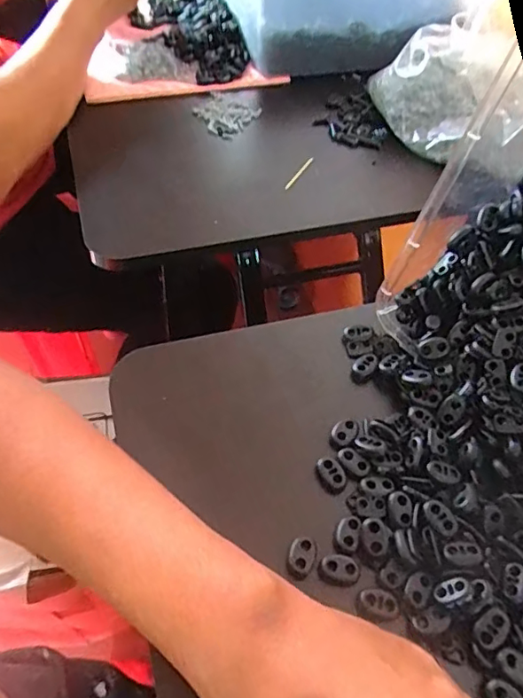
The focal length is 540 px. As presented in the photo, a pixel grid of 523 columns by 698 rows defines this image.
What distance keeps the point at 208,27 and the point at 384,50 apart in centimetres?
21.3

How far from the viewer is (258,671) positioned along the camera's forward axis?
22.0cm

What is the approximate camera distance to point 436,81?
562 millimetres

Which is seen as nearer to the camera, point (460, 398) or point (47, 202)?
point (460, 398)

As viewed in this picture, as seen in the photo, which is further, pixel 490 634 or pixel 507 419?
pixel 507 419

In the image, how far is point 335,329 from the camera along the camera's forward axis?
1.357ft

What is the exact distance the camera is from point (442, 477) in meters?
0.338

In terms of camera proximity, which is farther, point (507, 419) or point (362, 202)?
point (362, 202)

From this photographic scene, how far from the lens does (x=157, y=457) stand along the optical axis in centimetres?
35.1

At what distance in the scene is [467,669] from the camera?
298 millimetres

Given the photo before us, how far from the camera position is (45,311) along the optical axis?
76.7 cm

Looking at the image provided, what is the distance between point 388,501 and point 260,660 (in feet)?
0.461

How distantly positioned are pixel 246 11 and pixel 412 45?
21.9cm

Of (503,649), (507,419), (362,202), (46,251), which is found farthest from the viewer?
(46,251)

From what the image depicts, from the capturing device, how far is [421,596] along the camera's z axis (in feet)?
1.003

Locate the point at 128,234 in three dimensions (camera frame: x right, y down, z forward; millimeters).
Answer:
(-114, -98, 455)

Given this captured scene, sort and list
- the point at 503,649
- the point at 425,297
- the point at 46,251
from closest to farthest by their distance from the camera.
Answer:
the point at 503,649 < the point at 425,297 < the point at 46,251

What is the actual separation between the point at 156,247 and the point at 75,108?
21.6 centimetres

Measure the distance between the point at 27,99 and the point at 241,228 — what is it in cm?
23.3

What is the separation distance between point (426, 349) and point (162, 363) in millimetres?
184

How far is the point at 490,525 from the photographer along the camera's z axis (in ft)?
1.066

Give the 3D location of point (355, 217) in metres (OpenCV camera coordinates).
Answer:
(0.087, -0.123, 0.502)

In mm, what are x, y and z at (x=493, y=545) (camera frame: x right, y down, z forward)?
(130, 109, 317)
